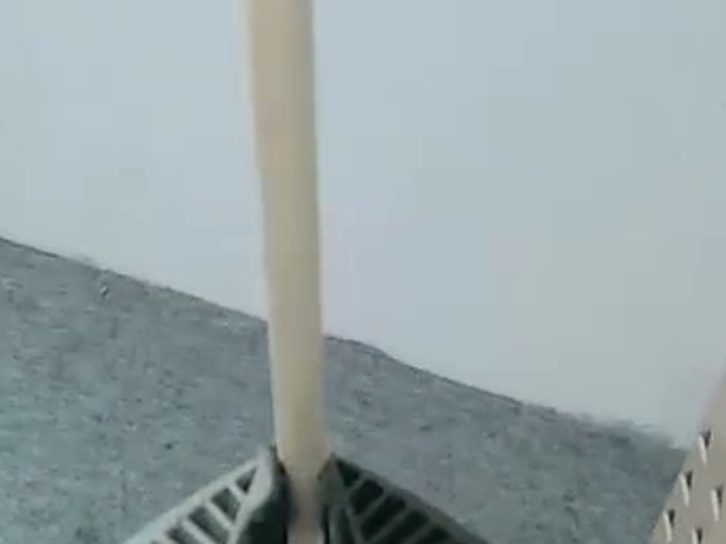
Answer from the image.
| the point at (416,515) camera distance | 11.1 centimeters |
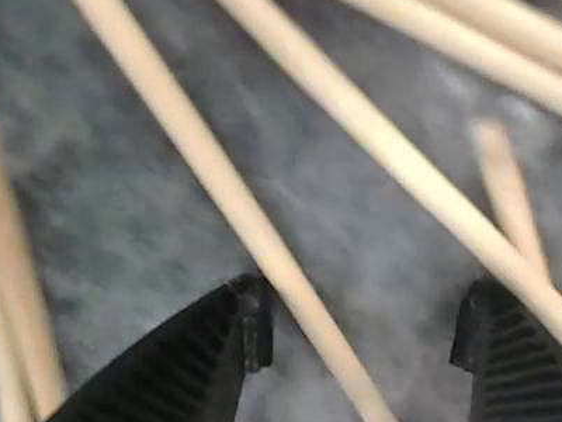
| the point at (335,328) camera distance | 12.1 centimeters |
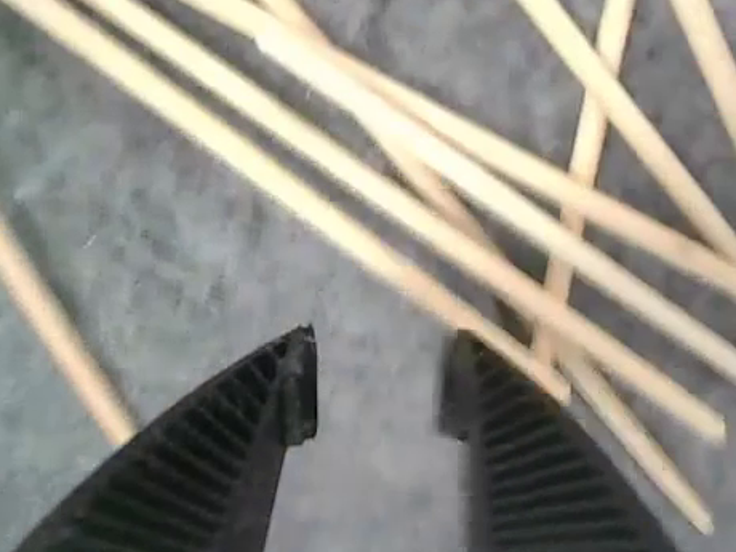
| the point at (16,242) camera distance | 16.3 centimeters |
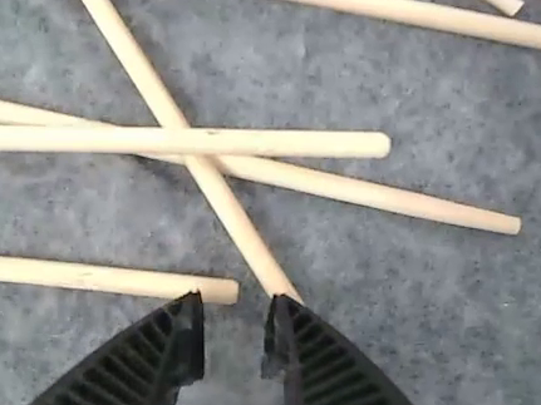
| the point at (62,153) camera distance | 13.3 centimeters |
